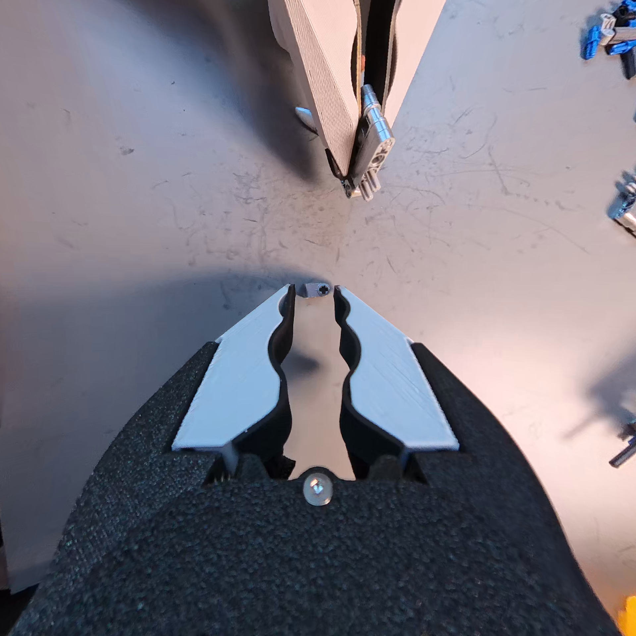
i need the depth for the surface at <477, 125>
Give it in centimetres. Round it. 16 cm.
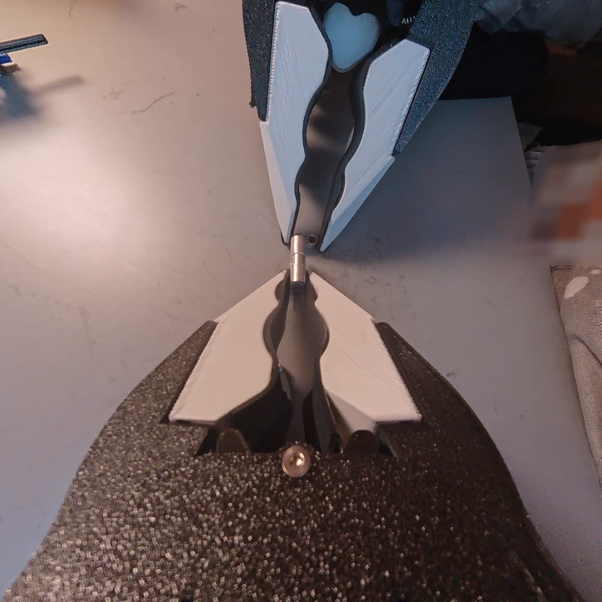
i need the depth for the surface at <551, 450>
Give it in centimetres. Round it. 16 cm.
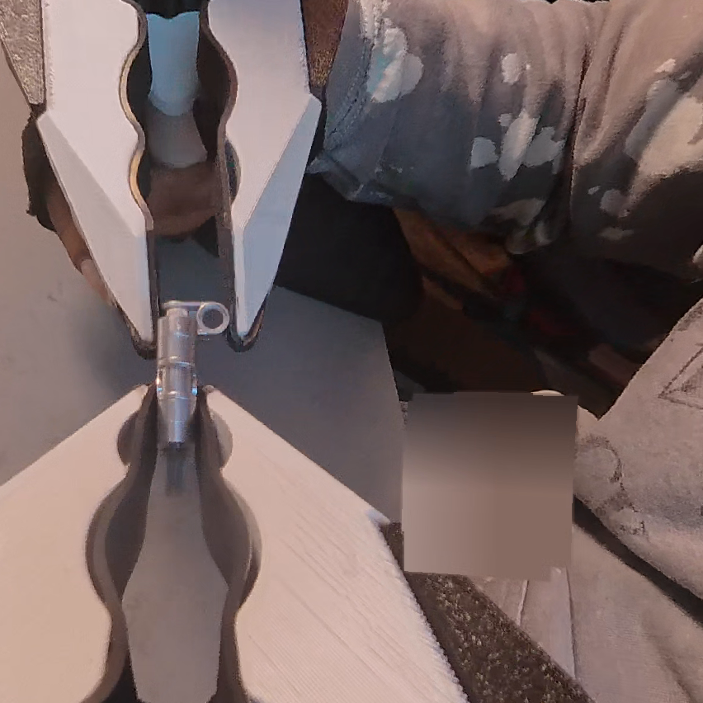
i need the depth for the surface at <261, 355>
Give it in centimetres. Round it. 31 cm.
